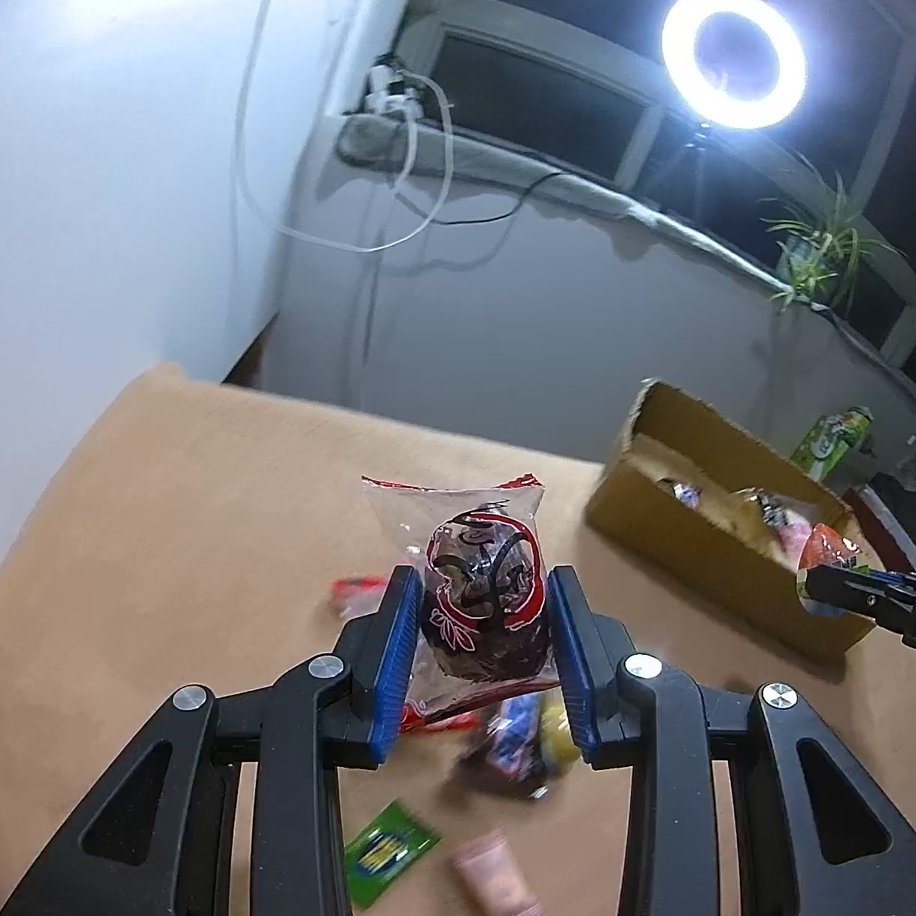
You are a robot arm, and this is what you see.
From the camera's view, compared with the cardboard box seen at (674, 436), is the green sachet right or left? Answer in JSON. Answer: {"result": "left"}
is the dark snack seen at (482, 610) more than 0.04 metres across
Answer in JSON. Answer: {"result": false}
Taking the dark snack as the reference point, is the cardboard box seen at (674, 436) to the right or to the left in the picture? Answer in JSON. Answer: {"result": "right"}
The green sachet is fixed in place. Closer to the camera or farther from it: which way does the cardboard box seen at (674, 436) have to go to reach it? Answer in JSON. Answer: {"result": "closer"}
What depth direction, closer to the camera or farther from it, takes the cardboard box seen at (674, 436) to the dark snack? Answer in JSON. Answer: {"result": "closer"}
